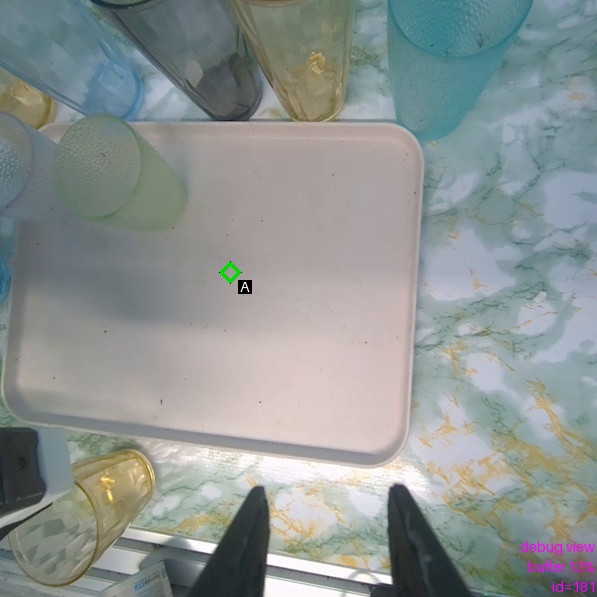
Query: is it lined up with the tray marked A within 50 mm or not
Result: no
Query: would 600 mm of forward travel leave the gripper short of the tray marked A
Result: no
